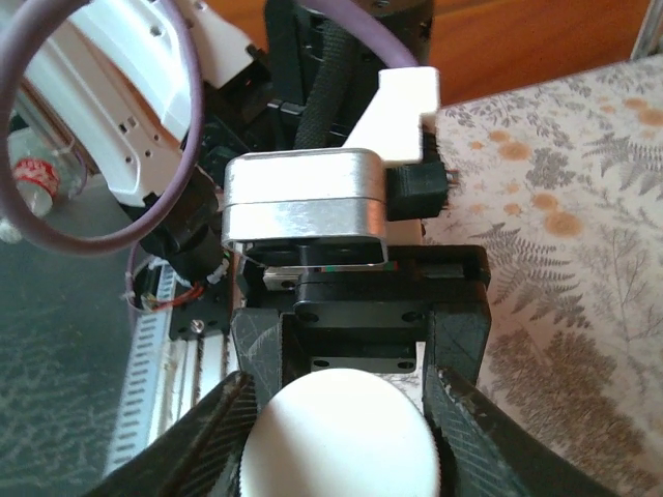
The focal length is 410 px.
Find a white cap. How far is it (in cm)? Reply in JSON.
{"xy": [339, 434], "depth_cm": 7.7}
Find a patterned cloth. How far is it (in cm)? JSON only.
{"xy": [557, 159], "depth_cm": 53.5}
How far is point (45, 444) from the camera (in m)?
0.396
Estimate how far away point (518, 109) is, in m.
0.626
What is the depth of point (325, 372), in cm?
8.4
